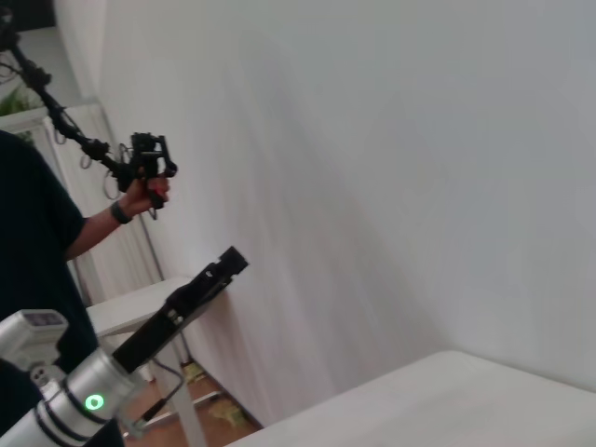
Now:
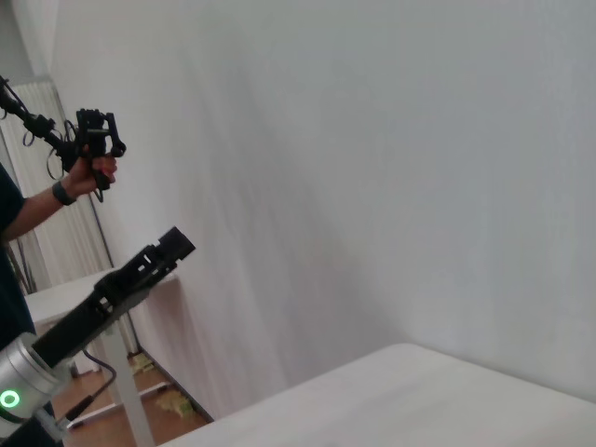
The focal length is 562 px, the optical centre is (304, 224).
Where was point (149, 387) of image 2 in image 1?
[201, 396]
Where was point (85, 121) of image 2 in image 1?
[139, 144]
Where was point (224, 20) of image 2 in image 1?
[264, 45]
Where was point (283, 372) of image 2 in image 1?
[331, 380]
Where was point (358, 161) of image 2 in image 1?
[396, 175]
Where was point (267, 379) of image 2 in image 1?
[316, 387]
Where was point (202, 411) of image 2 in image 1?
[253, 419]
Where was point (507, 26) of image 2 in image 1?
[534, 46]
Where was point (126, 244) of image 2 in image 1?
[175, 258]
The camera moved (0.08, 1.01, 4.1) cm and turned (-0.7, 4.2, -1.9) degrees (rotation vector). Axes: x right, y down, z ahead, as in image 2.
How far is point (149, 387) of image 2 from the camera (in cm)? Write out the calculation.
Match in image 1: (201, 396)
Lens distortion: small
Corrected for the turn = (201, 396) rotated by (0.7, -4.2, 1.9) degrees = (153, 387)
Shift in x = 153 − 149 = 4 px, too small to triangulate
Depth by eye ≈ 280.2 cm
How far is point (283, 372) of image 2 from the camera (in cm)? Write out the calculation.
Match in image 1: (331, 380)
Lens distortion: small
Corrected for the turn = (331, 380) rotated by (0.7, -4.2, 1.9) degrees = (285, 373)
Shift in x = 285 − 283 = 2 px, too small to triangulate
Depth by eye ≈ 129.4 cm
